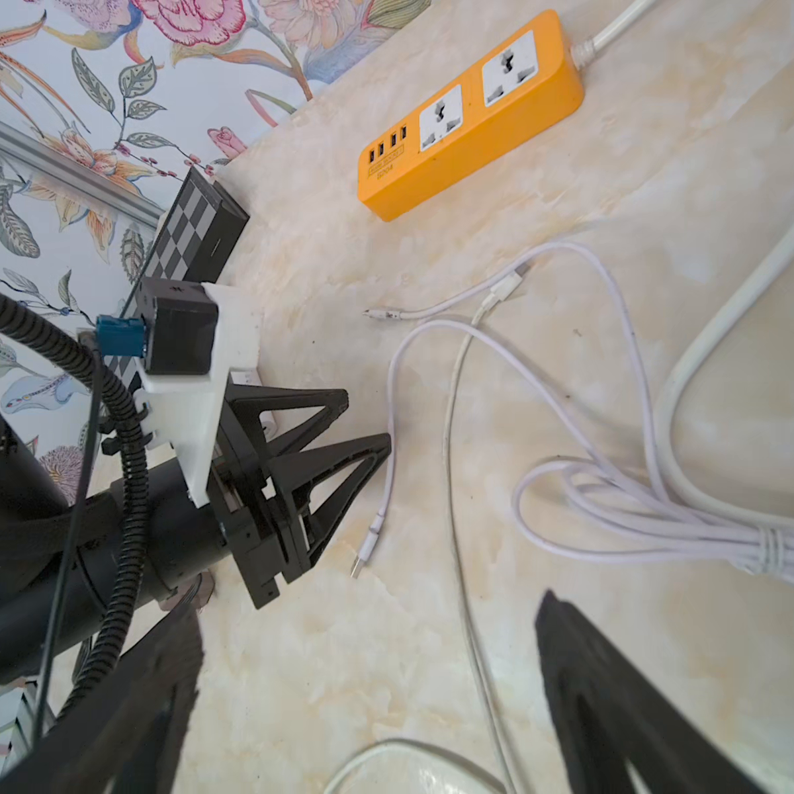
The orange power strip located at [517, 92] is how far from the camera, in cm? 26.0 centimetres
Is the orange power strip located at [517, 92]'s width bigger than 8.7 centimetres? no
